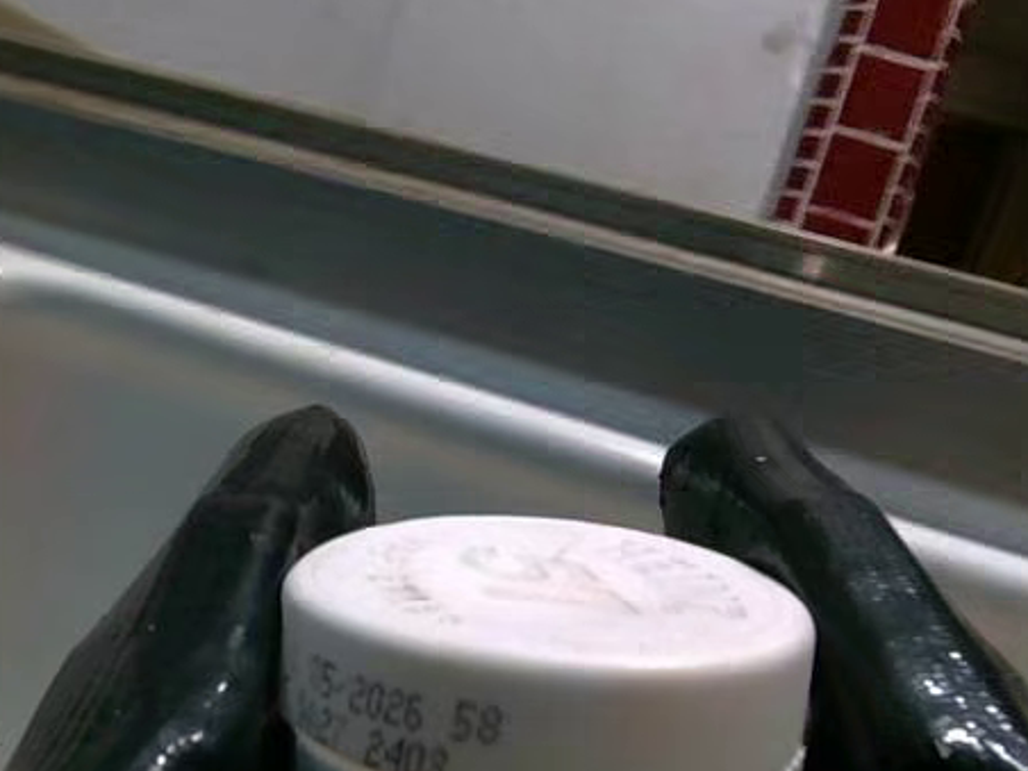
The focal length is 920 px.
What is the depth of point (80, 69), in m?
0.21
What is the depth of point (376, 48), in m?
0.61
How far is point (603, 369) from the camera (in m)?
0.18
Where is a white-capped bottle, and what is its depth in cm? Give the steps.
Location: (546, 726)
Edge pixels: (294, 740), (803, 740)
Apparent size = 803 - 294 = 509 px
Real size: about 3.2 cm
Distance from the camera = focal length * real size / apparent size = 920 * 3.2 / 509 = 5.8 cm
